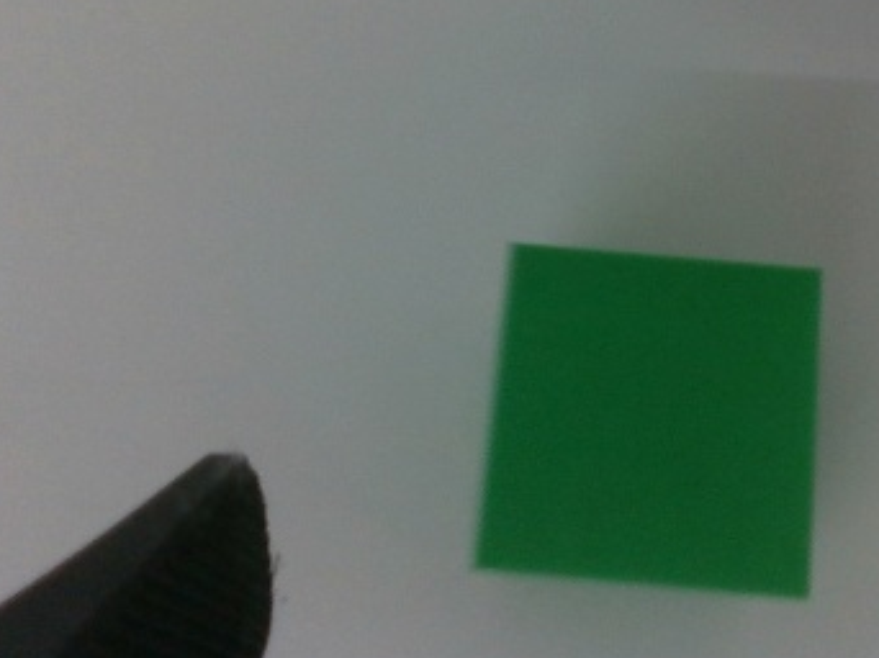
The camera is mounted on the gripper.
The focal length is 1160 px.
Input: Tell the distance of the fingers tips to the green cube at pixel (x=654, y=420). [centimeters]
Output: 6.0
